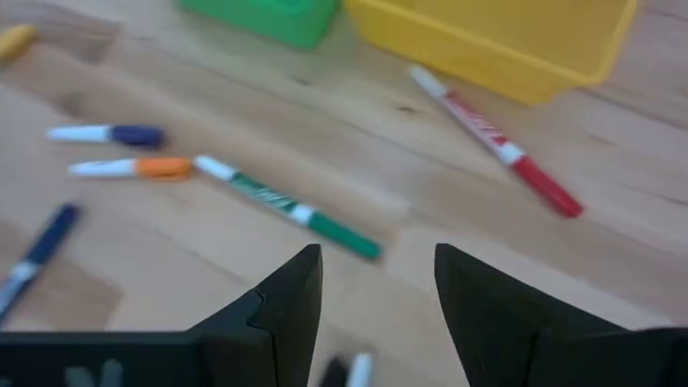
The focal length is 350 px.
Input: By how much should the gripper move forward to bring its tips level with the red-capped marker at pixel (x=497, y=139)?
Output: approximately 0.119 metres
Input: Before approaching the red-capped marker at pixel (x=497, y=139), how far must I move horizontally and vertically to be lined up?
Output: 0.084 metres to the right, then 0.012 metres up
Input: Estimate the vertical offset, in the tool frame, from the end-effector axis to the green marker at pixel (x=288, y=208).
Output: 0.029 metres down
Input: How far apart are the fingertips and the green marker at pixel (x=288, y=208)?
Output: approximately 0.119 metres
